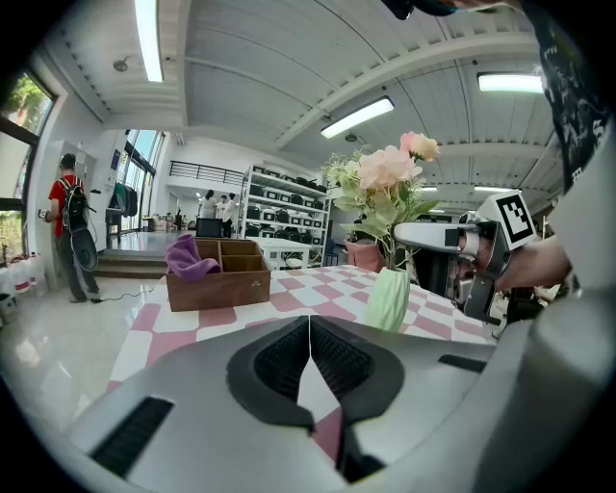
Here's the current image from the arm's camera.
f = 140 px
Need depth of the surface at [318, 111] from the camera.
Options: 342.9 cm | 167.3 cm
167.3 cm
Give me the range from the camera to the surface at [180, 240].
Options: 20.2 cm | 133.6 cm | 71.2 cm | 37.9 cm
20.2 cm
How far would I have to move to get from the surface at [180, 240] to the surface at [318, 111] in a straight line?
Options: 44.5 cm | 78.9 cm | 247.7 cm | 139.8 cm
247.7 cm
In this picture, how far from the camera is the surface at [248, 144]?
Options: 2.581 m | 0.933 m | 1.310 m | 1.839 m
2.581 m
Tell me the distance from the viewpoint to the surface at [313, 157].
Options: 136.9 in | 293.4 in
136.9 in
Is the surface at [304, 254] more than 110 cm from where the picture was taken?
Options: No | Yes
Yes
